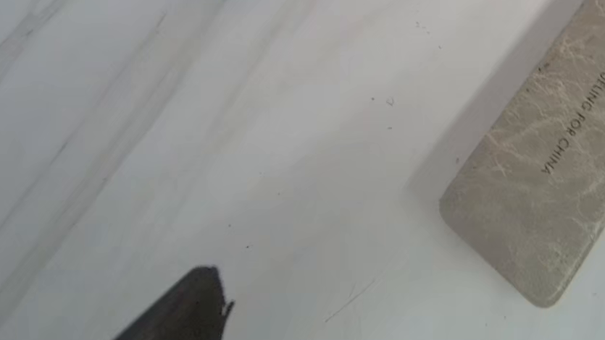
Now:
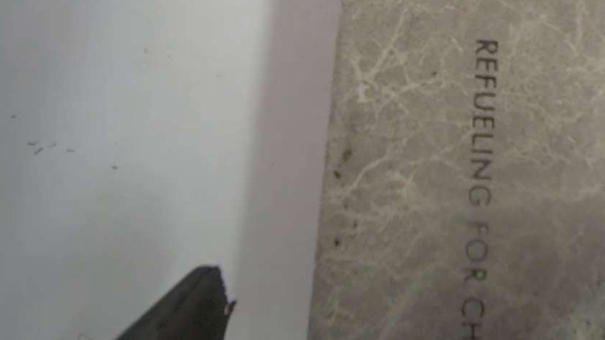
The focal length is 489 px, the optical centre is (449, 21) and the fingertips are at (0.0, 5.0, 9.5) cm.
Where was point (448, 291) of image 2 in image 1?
[557, 131]
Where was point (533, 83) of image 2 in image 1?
out of view
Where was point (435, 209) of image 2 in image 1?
[567, 100]
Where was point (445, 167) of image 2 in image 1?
[579, 89]
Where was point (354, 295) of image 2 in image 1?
[523, 110]
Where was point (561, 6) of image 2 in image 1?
out of view
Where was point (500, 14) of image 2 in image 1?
out of view
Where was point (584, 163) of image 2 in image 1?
out of view
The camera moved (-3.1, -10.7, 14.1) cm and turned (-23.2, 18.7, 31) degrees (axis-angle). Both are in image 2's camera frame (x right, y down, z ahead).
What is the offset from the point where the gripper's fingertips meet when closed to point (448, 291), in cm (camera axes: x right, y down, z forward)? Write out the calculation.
Match in image 1: (557, 131)
Lens distortion: small
Corrected for the turn = (557, 131) rotated by (23.2, -18.7, -31) degrees = (388, -90)
Parallax in y = -90 - 291 = -381 px
Pixels from centre = -90 - 21 = -111 px
Depth = (focal length · move down - pixels from centre · move ahead) / parallax = (489 · (-10.7) - (-111) · 14.1) / (-381) = (-5232.3 - (-1565.1)) / (-381) = -3667.2 / (-381) = 9.6 cm
Right of the camera ≈ 0.0 cm
Down from the camera ≈ 5.0 cm
From the fingertips = (right, down, depth) - fingertips = (0.0, 5.0, 9.6) - (0.0, 5.0, 9.5) = (0.0, 0.0, 0.1) cm
Between the fingers? yes
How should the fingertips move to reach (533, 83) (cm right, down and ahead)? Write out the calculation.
Match in image 1: out of view, so can't triangulate
Estimated depth ≈ 9.9 cm
Right of the camera = (x - centre x) · depth / focal length = (533 - 449) · 9.9 / 489 = 1.7 cm
Down from the camera = (y - centre y) · depth / focal length = (83 - 21) · 9.9 / 489 = 1.3 cm
From the fingertips = (right, down, depth) - fingertips = (1.7, 1.3, 9.9) - (0.0, 5.0, 9.5) = (1.7, -3.7, 0.4) cm
Between the fingers? no
